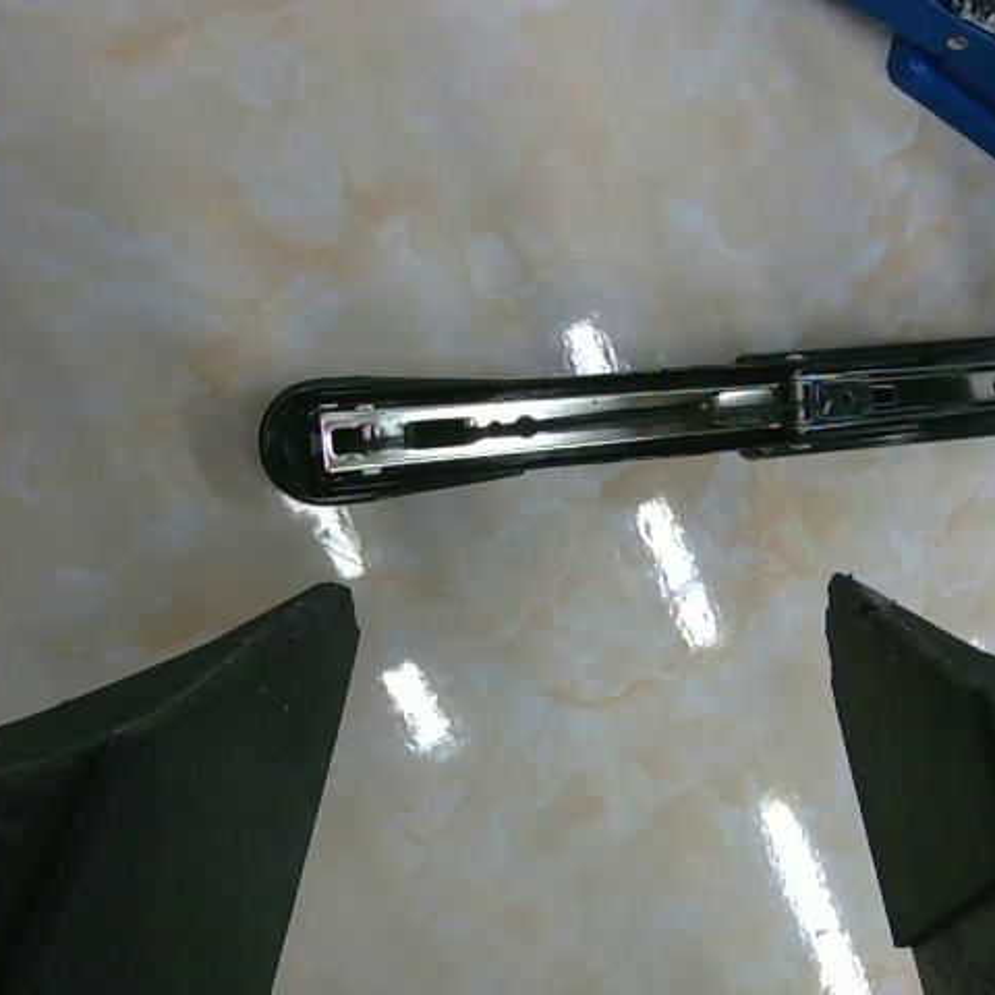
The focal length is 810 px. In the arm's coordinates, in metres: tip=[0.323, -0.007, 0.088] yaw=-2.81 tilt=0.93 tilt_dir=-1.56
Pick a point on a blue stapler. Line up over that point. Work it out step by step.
Blue stapler: pixel (991, 63)
Going straight down, the gripper lands at: (480, 569)
Offset right in the image: about 0.162 m
Offset up in the image: about 0.158 m
Image right, in the arm's axes = (cos(yaw), sin(yaw)) = (cos(-2.81), sin(-2.81)) = (-0.946, -0.326)
Image up, in the arm's axes = (-sin(yaw), cos(yaw)) = (0.326, -0.946)
Move = offset right * image right + offset up * image up = 0.162 * (-0.946, -0.326) + 0.158 * (0.326, -0.946) = (-0.102, -0.202) m
Target = tip + move = (0.323, -0.007) + (-0.102, -0.202) = (0.221, -0.209) m
Distance to move = sqrt((-0.102)^2 + (-0.202)^2) = 0.226 m
Lined up before moving (within 0.02 m)? 0.226 >= 0.02, so no
